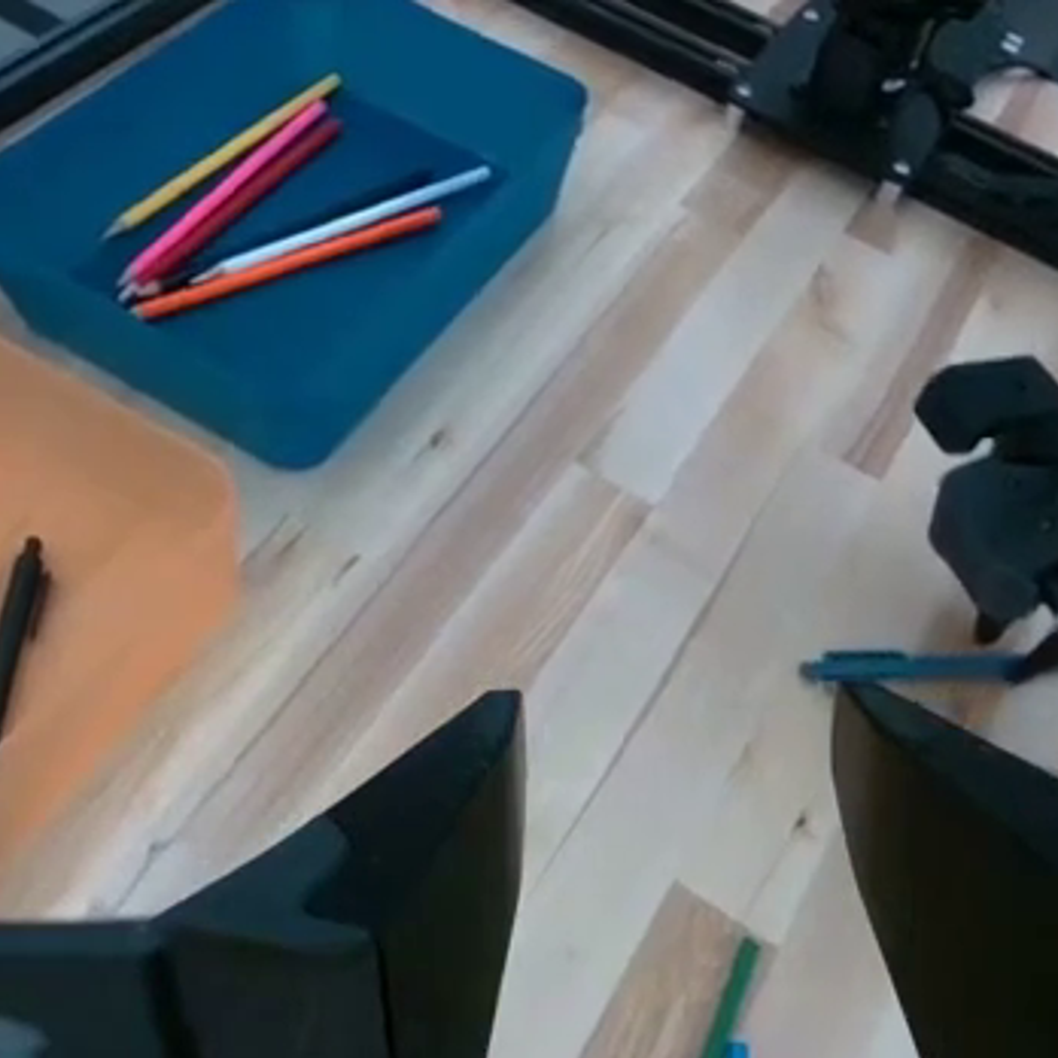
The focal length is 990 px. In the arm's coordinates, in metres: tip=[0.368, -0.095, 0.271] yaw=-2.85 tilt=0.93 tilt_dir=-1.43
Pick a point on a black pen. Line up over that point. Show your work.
Black pen: pixel (31, 576)
Where the gripper would land: (455, 1035)
Offset right in the image: about -0.181 m
Offset up in the image: about 0.159 m
Image right, in the arm's axes = (cos(yaw), sin(yaw)) = (cos(-2.85), sin(-2.85)) = (-0.958, -0.287)
Image up, in the arm's axes = (-sin(yaw), cos(yaw)) = (0.287, -0.958)
Move = offset right * image right + offset up * image up = -0.181 * (-0.958, -0.287) + 0.159 * (0.287, -0.958) = (0.219, -0.100) m
New position = tip + move = (0.368, -0.095) + (0.219, -0.100) = (0.587, -0.195) m
Distance to move = sqrt(0.219^2 + (-0.100)^2) = 0.241 m
Already lined up (within 0.02 m)? 0.241 >= 0.02, so no
